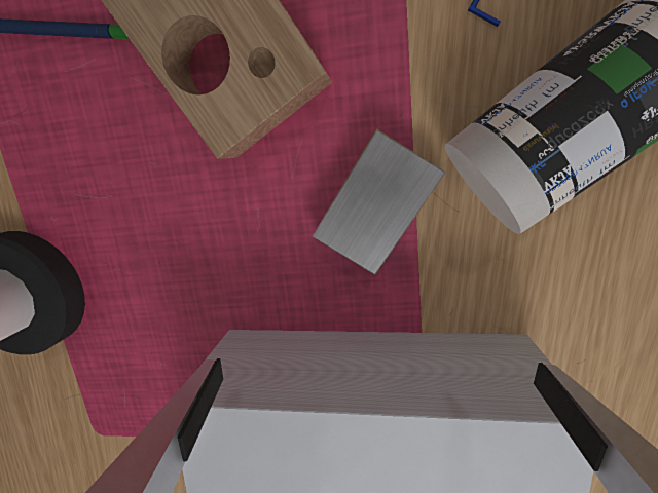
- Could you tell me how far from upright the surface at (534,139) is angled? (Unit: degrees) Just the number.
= 68
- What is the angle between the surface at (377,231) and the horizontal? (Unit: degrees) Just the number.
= 0
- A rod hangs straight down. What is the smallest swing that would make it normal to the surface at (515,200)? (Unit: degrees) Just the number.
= 12
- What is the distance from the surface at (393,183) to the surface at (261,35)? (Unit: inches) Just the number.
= 4
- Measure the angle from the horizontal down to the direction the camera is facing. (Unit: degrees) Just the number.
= 73
